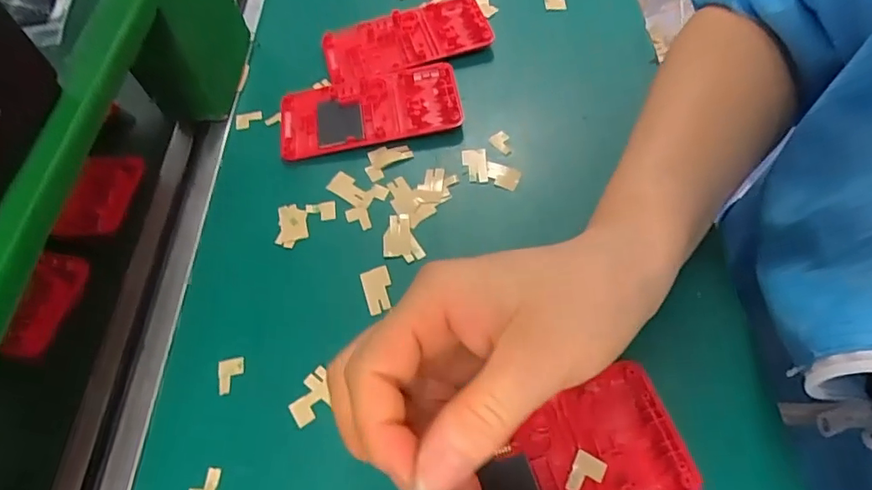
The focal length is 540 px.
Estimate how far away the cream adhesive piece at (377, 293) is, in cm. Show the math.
Endpoints: (372, 269), (384, 311)
Physical size ~ 2.5 cm
Size in pixels = sqrt((384 - 372)**2 + (311 - 269)**2) = 44 px
Depth = focal length * physical size / size in pixels = 540 * 2.5 / 44 = 30.7 cm
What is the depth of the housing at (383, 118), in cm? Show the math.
Endpoints: (280, 130), (459, 92)
Physical size ~ 12.5 cm
Size in pixels = sqrt((459 - 280)**2 + (130 - 92)**2) = 183 px
Depth = focal length * physical size / size in pixels = 540 * 12.5 / 183 = 36.9 cm
